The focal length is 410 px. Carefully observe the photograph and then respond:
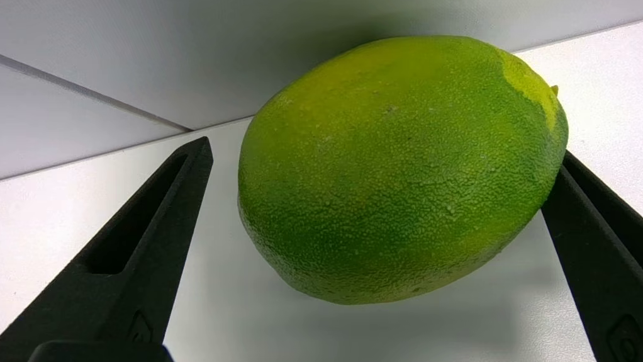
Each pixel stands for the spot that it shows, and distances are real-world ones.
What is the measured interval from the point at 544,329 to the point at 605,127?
0.226ft

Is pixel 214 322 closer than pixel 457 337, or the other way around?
pixel 457 337

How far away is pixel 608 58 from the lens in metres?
0.133

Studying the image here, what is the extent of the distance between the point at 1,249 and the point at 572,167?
9.05 inches

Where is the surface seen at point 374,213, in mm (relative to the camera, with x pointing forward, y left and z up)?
(75, -10, -6)

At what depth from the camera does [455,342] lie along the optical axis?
13.6 centimetres

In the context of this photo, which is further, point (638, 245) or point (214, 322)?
point (214, 322)

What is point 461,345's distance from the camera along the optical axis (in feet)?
0.443

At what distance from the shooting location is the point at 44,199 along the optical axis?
18.7 cm

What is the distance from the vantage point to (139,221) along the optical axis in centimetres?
8.9

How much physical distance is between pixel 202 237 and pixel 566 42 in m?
0.152

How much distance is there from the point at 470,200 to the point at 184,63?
83mm

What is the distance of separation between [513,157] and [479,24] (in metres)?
0.062

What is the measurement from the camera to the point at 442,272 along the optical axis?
82mm

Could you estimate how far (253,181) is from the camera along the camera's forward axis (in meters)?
0.088

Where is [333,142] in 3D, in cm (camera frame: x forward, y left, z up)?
(7.8, -0.2, 0.7)

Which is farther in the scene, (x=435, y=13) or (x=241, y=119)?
(x=241, y=119)

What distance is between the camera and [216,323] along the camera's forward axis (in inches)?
6.24

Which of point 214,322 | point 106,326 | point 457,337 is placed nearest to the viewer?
point 106,326

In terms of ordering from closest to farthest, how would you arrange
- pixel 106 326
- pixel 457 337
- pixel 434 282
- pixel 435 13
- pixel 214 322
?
pixel 106 326
pixel 434 282
pixel 435 13
pixel 457 337
pixel 214 322

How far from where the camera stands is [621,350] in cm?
7.4

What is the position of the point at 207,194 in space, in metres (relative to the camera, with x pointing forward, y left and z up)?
(0.166, 0.046, -0.005)

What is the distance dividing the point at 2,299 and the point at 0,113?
0.348ft
